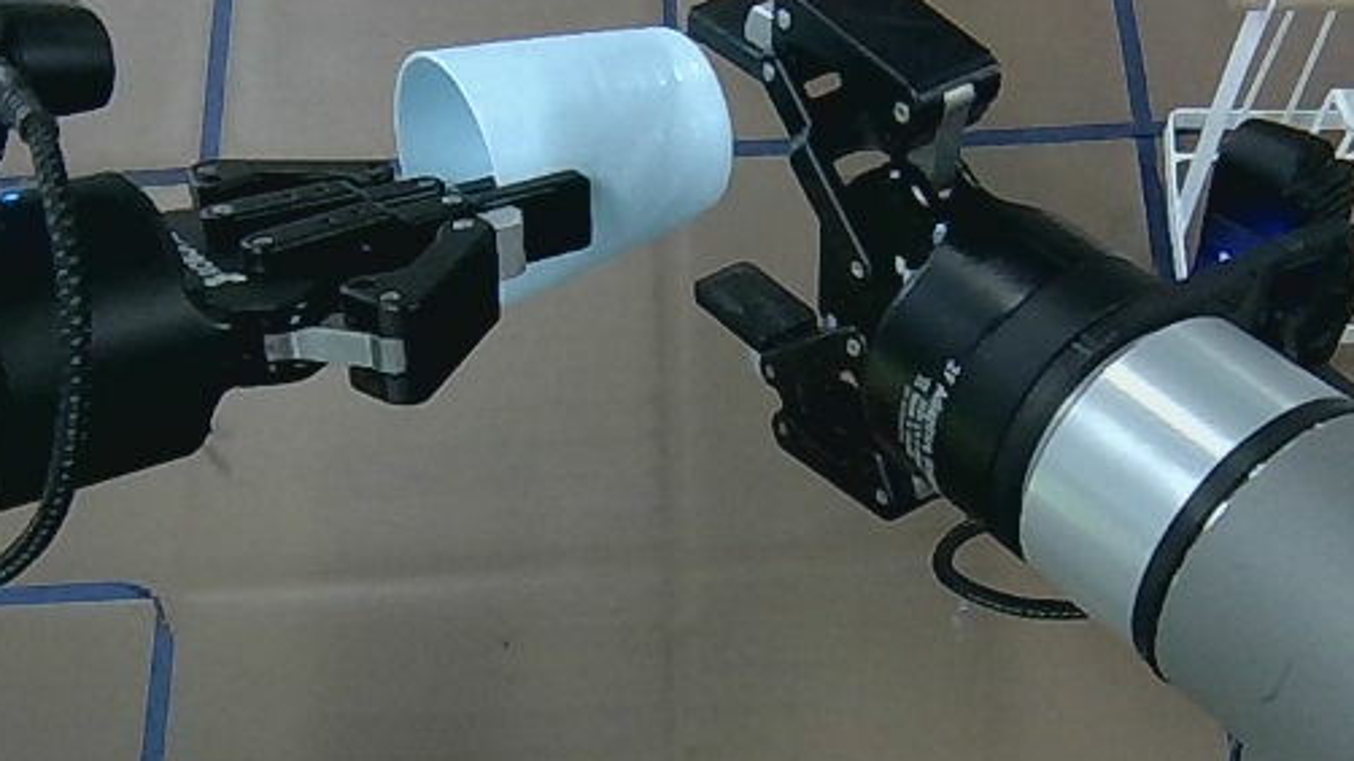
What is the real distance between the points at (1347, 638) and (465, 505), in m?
0.574
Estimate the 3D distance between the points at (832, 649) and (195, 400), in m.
0.450
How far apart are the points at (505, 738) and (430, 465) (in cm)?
14.7
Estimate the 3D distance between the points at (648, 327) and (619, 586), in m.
0.142
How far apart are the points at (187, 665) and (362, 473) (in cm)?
12.5
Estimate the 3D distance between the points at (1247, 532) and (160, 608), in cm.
61.1
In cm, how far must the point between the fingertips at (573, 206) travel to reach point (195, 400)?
13.7
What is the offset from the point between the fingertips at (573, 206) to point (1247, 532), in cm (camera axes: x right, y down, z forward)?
14.7, 9.9, -14.5
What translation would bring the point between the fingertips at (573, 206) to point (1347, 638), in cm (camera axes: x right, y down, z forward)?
16.2, 12.1, -16.3
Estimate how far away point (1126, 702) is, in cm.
84.4
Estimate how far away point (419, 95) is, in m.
0.573
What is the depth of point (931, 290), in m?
0.461
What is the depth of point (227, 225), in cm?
49.2
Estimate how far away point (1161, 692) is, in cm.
84.5
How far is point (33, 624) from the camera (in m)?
0.896
